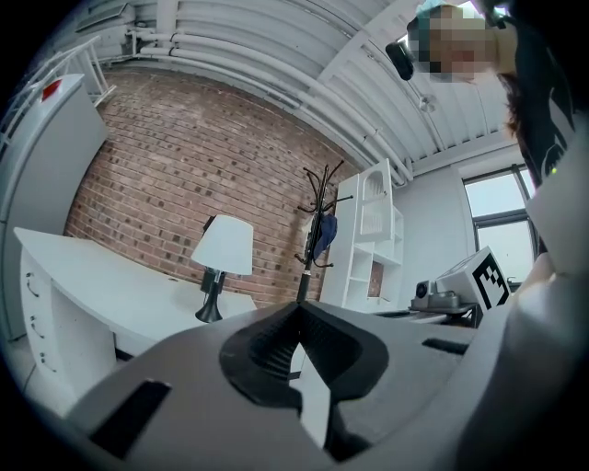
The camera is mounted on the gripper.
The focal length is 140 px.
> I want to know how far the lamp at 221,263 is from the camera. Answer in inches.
Approximately 14.4 inches.
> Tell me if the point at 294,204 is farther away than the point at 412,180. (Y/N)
N.
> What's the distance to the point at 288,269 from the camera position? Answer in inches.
Approximately 41.5 inches.
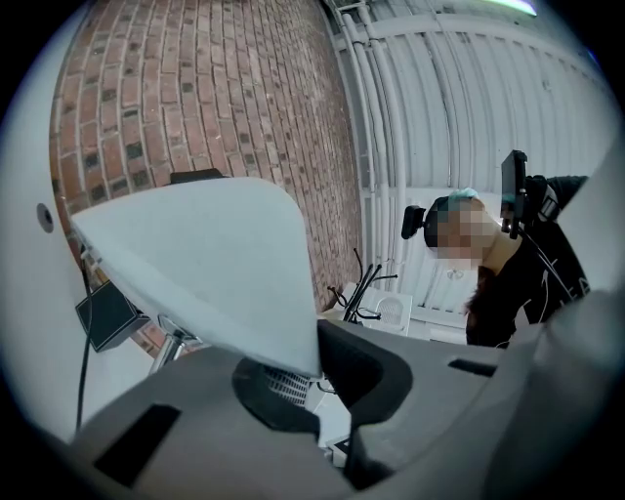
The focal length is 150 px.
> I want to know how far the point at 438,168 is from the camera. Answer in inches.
Approximately 47.1 inches.
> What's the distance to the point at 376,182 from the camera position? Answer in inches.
Approximately 52.0 inches.
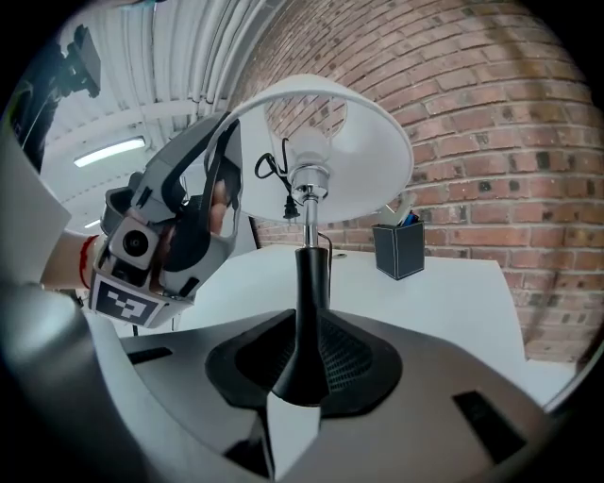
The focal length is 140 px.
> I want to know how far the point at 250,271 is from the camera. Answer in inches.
Approximately 23.3 inches.
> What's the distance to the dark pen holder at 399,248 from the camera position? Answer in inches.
Approximately 10.4 inches.
